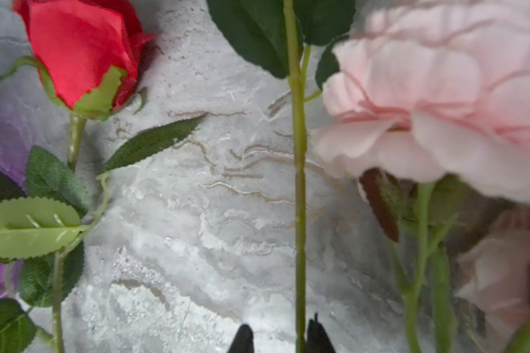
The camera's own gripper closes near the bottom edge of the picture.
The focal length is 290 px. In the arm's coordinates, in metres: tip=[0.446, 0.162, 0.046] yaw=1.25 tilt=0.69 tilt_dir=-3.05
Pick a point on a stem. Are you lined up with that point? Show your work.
Stem: at (58, 256)
Spot straight below the gripper: (293, 320)
Gap right in the image ≈ -0.129 m
Gap up in the image ≈ 0.019 m
Image right, in the arm's axes = (cos(yaw), sin(yaw)) = (cos(1.25), sin(1.25)) = (0.315, 0.949)
Image up, in the arm's axes = (-sin(yaw), cos(yaw)) = (-0.949, 0.315)
Move = gap right × image right + gap up × image up = -0.129 × (0.315, 0.949) + 0.019 × (-0.949, 0.315) = (-0.059, -0.116) m
New position = tip + move = (0.446, 0.162) + (-0.059, -0.116) = (0.387, 0.046) m
Distance to move = √((-0.059)² + (-0.116)²) = 0.130 m
Lined up (within 0.02 m)? 0.130 ≥ 0.02, so no
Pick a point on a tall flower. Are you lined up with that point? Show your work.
Tall flower: at (489, 80)
Spot straight below the gripper: (293, 320)
Gap right in the image ≈ 0.056 m
Gap up in the image ≈ 0.062 m
Image right, in the arm's axes = (cos(yaw), sin(yaw)) = (cos(1.25), sin(1.25)) = (0.315, 0.949)
Image up, in the arm's axes = (-sin(yaw), cos(yaw)) = (-0.949, 0.315)
Move = gap right × image right + gap up × image up = 0.056 × (0.315, 0.949) + 0.062 × (-0.949, 0.315) = (-0.041, 0.073) m
New position = tip + move = (0.446, 0.162) + (-0.041, 0.073) = (0.405, 0.235) m
Distance to move = √((-0.041)² + 0.073²) = 0.084 m
Lined up (within 0.02 m)? 0.084 ≥ 0.02, so no
